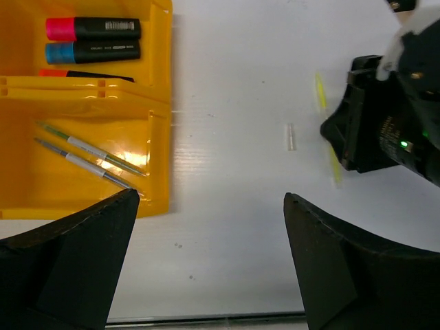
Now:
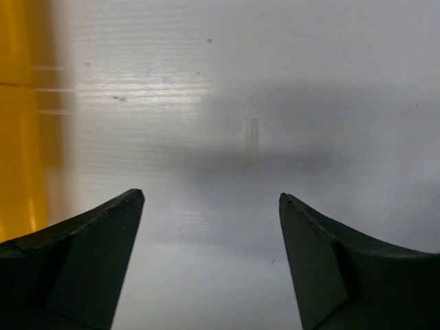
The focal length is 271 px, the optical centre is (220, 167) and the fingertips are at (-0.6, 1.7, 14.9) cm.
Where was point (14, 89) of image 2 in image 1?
[165, 106]
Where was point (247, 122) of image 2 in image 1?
[287, 125]
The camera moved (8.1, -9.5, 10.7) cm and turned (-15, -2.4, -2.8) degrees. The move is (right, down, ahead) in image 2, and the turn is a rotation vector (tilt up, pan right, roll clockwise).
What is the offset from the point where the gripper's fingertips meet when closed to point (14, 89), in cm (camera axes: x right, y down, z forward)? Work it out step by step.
Same point in image 1: (165, 106)
Lens distortion: small
With the camera's turn undone = (165, 106) rotated by (15, 2.4, 2.8) degrees = (177, 23)
Disparity in x = 177 − 14 = 163 px
Pixels from centre = 177 − 220 = -43 px
Depth = (focal length × move right − pixels from centre × move ahead) ÷ disparity = (271 × 8.1 − (-43) × 10.7) ÷ 163 = (2195.1 − (-460.1)) ÷ 163 = 2655.2 ÷ 163 = 16.3 cm
Right of the camera ≈ -12.6 cm
Down from the camera ≈ -4.7 cm
From the fingertips = (right, down, depth) − fingertips = (-12.6, -4.7, 16.3) − (-0.6, 1.7, 14.9) = (-12.0, -6.4, 1.4) cm
Between the fingers? no
